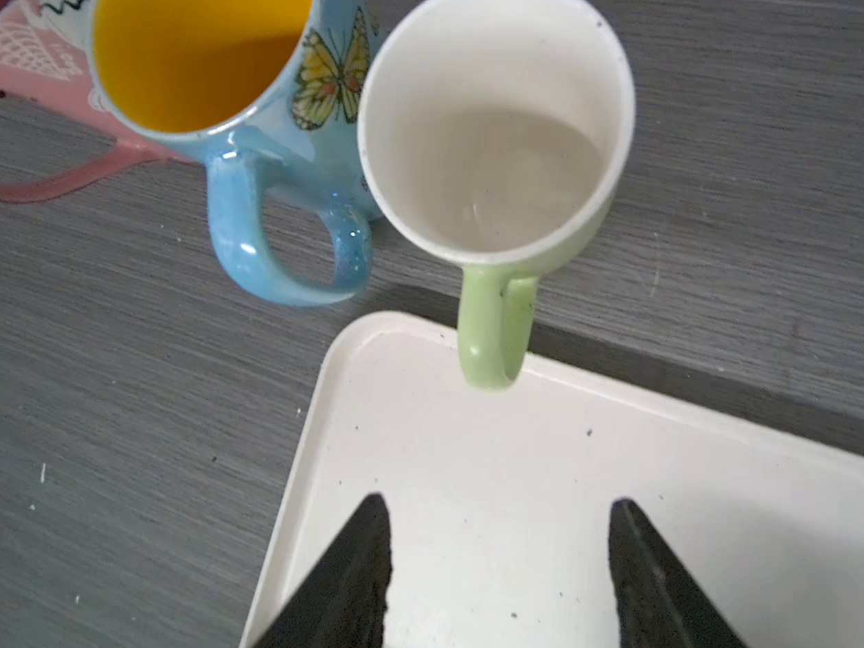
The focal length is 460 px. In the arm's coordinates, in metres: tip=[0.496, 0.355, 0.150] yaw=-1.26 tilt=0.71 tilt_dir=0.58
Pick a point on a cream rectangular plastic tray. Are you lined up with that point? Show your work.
Cream rectangular plastic tray: at (582, 484)
Where the gripper would land if it went straight down: (554, 432)
Offset right in the picture: about 0.012 m
Offset up in the picture: about -0.022 m
Picture right, in the arm's axes = (cos(yaw), sin(yaw)) = (cos(-1.26), sin(-1.26)) = (0.306, -0.952)
Picture up, in the arm's axes = (-sin(yaw), cos(yaw)) = (0.952, 0.306)
Move = offset right * picture right + offset up * picture up = 0.012 * (0.306, -0.952) + (-0.022) * (0.952, 0.306) = (-0.017, -0.018) m
New position = tip + move = (0.496, 0.355) + (-0.017, -0.018) = (0.479, 0.337) m
Distance to move = sqrt((-0.017)^2 + (-0.018)^2) = 0.025 m
Lined up (within 0.02 m)? 0.025 >= 0.02, so no
